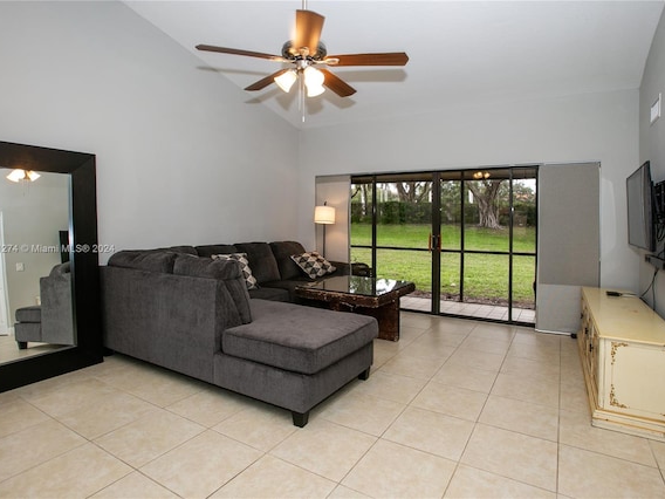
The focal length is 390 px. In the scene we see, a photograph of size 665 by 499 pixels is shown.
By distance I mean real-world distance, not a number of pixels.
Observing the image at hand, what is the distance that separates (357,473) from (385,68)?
4.22 metres

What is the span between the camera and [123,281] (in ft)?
11.5

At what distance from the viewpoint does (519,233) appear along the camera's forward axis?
4895mm

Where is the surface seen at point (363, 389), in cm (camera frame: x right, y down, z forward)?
(25, 110, 307)

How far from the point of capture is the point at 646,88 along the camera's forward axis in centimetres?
378

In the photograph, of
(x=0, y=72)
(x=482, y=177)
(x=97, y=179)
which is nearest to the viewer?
(x=0, y=72)

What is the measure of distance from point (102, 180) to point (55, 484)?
283cm

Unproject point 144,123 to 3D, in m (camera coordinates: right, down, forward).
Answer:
(-2.05, -1.37, 4.31)

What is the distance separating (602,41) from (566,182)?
1.51 meters

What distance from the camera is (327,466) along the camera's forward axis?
6.88ft

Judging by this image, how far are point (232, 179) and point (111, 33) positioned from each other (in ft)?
6.85

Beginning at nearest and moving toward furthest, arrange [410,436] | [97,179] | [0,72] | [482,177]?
[410,436] < [0,72] < [97,179] < [482,177]

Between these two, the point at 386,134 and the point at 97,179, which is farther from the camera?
the point at 386,134

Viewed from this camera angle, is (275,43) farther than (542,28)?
Yes

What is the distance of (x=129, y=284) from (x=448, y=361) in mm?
2984

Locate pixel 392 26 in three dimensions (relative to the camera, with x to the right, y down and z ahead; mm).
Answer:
(576, -2124, 3715)

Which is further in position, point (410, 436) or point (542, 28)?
point (542, 28)

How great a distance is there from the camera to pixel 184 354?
3035 millimetres

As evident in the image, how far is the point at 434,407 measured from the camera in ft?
9.12

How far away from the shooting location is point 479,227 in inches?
202

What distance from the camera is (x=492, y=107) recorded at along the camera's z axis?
4928 millimetres

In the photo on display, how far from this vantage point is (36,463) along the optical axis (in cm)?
215

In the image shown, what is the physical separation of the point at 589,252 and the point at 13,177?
570 centimetres
